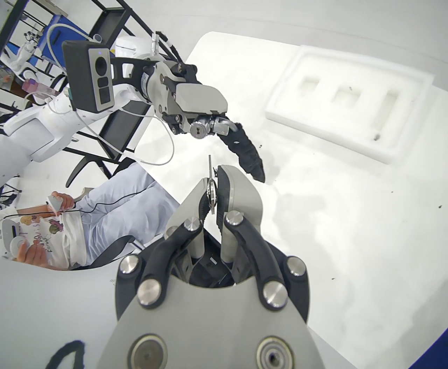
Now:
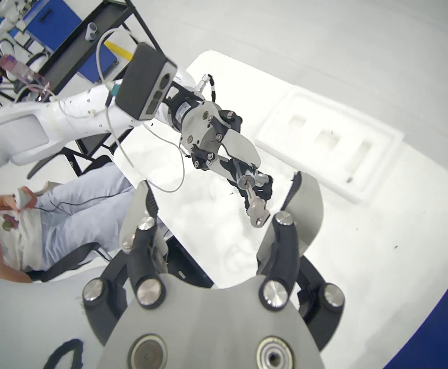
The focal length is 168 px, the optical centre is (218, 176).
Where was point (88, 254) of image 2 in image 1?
[124, 247]
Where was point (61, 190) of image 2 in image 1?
[95, 193]
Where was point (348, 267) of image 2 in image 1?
[386, 235]
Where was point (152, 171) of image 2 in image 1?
[169, 163]
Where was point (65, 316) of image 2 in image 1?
[101, 297]
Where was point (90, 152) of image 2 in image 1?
[117, 157]
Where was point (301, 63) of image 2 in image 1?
[312, 27]
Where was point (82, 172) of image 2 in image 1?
[111, 175]
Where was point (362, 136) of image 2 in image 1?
[386, 86]
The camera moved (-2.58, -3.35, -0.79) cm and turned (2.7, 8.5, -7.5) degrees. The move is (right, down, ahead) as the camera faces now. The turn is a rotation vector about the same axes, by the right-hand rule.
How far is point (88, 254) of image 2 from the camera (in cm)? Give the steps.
Same point in image 1: (124, 247)
Lens distortion: too large to triangulate
Depth by eye ~ 58.7 cm
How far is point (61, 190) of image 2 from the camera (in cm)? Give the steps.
Same point in image 1: (95, 193)
Lens distortion: too large to triangulate
Depth by eye ~ 71.4 cm
